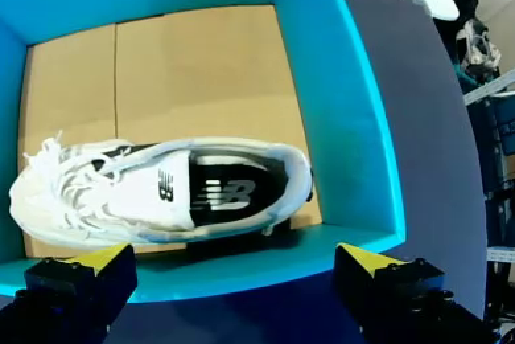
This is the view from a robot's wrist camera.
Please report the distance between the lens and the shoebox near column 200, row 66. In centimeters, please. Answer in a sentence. The depth is 31.2 centimeters.
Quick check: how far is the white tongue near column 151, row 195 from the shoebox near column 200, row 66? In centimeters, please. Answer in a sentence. That's roughly 18.3 centimeters.
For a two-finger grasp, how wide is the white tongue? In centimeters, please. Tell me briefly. Close to 4.3 centimeters.
